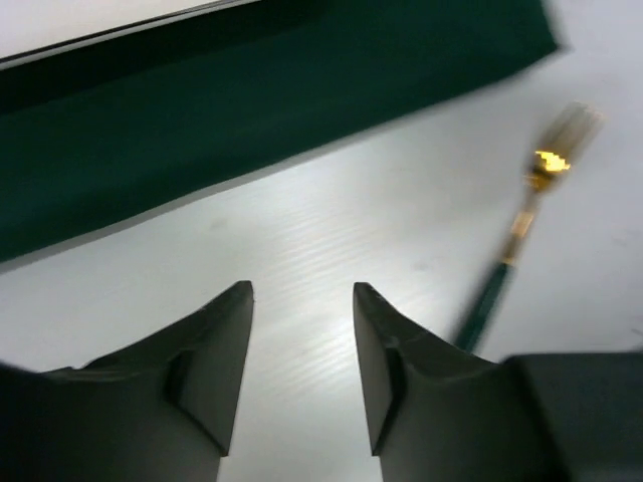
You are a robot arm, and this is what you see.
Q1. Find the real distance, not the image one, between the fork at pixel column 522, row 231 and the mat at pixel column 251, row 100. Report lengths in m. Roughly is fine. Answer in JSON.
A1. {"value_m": 0.18}

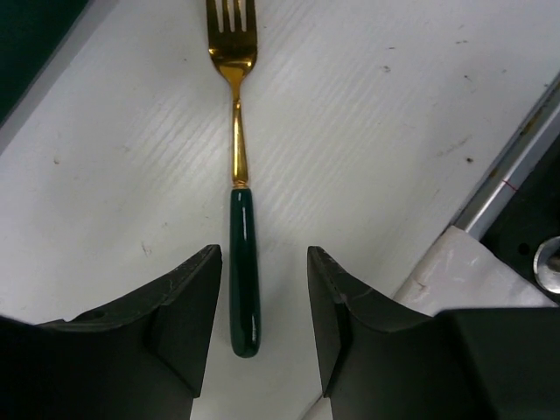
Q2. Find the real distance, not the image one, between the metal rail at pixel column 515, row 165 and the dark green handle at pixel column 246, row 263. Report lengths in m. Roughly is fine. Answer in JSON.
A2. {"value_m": 0.14}

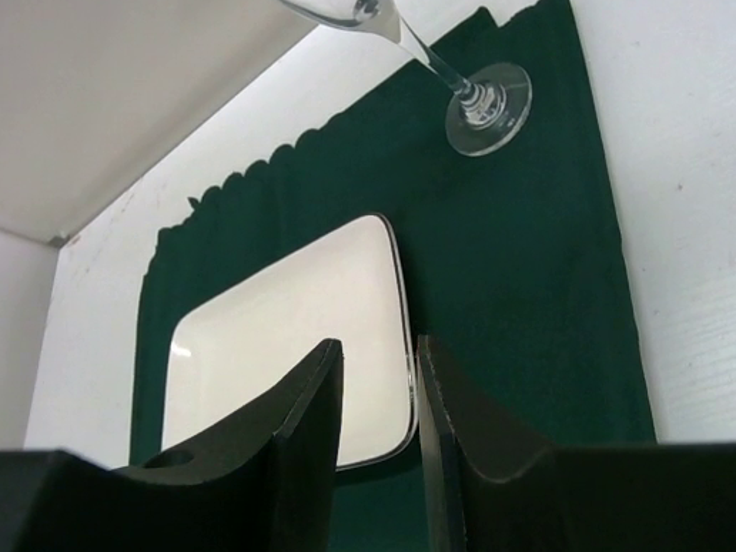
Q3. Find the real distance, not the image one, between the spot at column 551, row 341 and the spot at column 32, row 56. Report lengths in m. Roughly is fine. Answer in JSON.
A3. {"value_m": 0.60}

